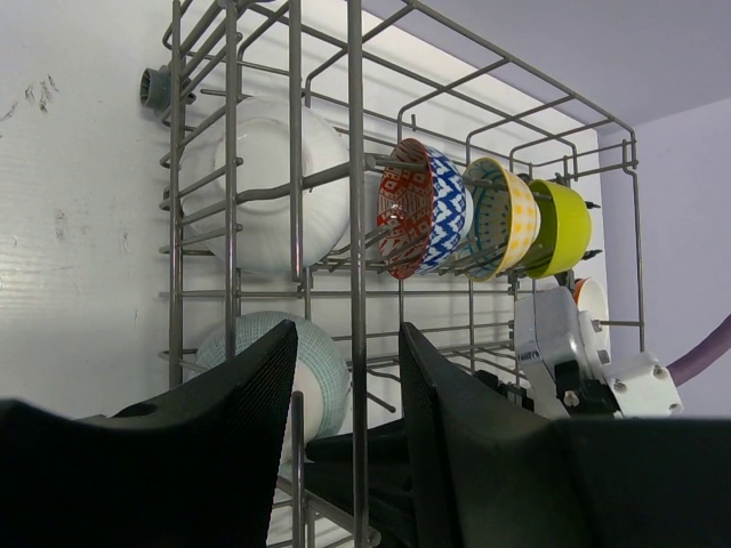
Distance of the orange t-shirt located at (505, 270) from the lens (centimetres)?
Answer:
Orange t-shirt not found
